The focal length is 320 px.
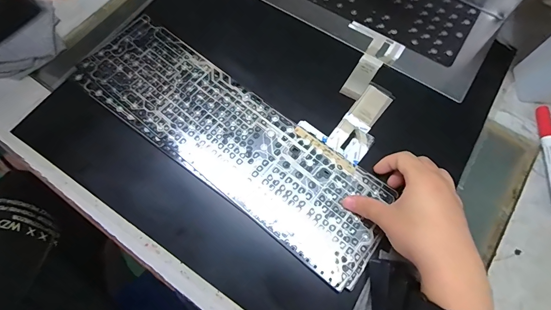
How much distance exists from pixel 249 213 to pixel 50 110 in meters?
0.287

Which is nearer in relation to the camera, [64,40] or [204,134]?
[204,134]

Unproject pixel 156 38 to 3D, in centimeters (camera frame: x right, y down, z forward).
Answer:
(-16.4, -16.0, 44.4)

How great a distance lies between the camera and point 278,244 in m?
0.339

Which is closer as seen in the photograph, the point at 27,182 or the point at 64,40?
the point at 64,40

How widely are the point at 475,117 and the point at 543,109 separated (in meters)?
0.082

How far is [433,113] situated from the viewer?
0.406 m

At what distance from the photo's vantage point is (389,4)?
1.569 feet

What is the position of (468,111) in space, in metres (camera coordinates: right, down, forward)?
(0.247, -0.056, 0.410)

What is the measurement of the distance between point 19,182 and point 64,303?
26.5cm

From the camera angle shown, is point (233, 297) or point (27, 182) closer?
point (233, 297)

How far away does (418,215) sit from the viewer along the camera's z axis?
28.6cm

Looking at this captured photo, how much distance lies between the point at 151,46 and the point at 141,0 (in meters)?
0.096

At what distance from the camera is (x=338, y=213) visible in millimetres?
354

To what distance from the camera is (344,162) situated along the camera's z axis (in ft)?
1.231

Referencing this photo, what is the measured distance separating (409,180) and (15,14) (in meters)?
0.433

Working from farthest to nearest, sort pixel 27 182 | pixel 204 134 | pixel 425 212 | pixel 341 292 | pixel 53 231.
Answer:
pixel 27 182, pixel 53 231, pixel 204 134, pixel 341 292, pixel 425 212

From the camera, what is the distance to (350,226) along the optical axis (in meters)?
0.348

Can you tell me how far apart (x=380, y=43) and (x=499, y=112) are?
17.8 cm

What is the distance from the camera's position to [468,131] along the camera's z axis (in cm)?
40.0

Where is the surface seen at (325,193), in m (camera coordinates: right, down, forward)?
(0.056, 0.044, 0.362)

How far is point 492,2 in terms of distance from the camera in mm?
477

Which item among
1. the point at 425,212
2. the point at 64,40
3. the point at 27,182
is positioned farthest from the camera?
the point at 27,182
